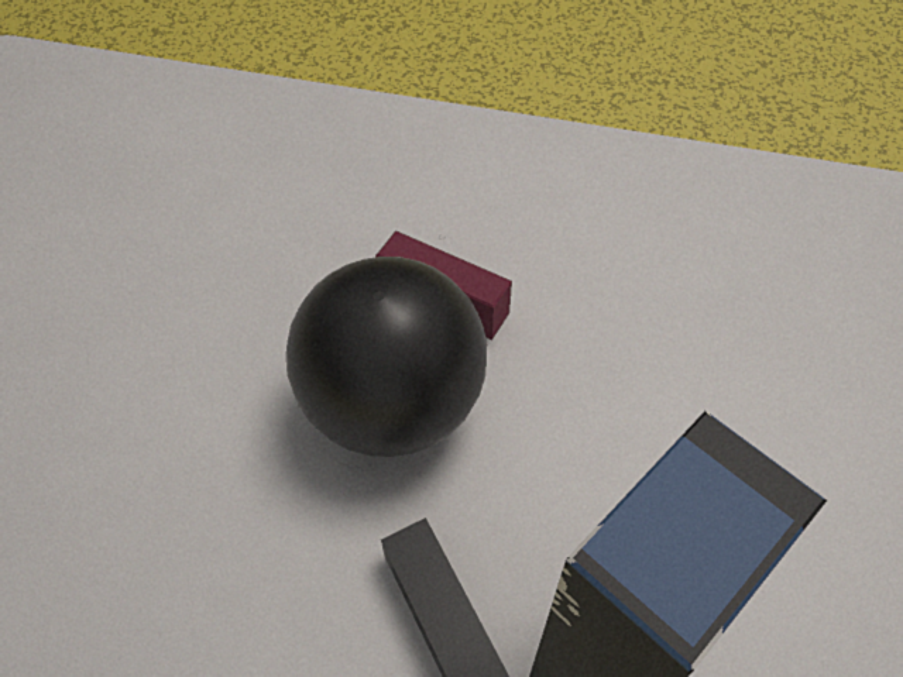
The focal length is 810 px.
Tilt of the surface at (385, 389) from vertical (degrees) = 40
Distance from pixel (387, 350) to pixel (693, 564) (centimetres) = 11.7
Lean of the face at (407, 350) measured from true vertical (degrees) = 55
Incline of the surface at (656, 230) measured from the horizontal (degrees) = 0
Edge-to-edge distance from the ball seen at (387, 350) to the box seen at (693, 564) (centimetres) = 6.6
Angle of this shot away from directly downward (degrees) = 34
